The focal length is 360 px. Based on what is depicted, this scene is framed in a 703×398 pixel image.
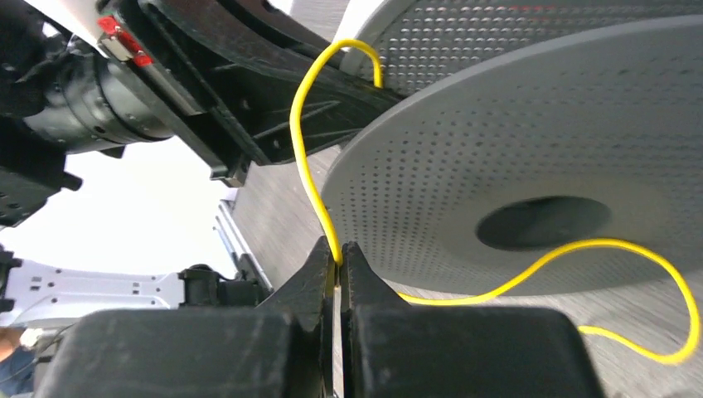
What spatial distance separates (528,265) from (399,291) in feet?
0.617

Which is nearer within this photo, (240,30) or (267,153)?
(240,30)

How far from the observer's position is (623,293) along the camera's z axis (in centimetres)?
22.5

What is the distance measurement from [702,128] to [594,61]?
0.150ft

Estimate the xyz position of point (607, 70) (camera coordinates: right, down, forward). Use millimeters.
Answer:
(61, -31, 83)

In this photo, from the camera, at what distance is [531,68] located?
3.35 inches

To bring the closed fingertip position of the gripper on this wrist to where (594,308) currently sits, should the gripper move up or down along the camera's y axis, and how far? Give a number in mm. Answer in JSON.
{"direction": "down", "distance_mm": 52}

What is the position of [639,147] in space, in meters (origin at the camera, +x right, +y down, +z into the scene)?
(0.088, -0.017, 0.107)

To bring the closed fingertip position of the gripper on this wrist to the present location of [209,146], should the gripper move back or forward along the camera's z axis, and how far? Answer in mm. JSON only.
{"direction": "forward", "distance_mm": 24}

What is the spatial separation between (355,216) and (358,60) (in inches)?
2.80

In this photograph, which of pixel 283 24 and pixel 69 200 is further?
pixel 69 200

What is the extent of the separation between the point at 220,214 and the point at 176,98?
739 millimetres

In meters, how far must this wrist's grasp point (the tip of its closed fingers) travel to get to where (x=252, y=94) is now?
0.083

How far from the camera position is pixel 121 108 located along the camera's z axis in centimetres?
16.9

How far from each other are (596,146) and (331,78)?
0.352ft

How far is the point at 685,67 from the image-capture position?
0.083 metres

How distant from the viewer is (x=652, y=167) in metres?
0.116

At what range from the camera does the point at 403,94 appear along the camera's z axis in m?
0.175

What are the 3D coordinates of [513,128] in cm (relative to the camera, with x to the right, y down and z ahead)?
(4.7, -2.1, 10.0)

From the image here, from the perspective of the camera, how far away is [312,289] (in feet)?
0.294

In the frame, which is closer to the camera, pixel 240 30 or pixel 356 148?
pixel 356 148

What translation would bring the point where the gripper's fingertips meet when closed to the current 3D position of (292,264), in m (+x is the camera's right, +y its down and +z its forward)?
(-0.082, 0.077, 0.409)

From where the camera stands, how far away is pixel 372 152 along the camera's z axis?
0.390ft

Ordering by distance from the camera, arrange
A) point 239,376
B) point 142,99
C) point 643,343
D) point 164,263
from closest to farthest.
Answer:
point 239,376 → point 142,99 → point 643,343 → point 164,263

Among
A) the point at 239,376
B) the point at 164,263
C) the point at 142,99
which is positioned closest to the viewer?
the point at 239,376

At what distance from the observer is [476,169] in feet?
0.391

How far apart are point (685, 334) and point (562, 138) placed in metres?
0.185
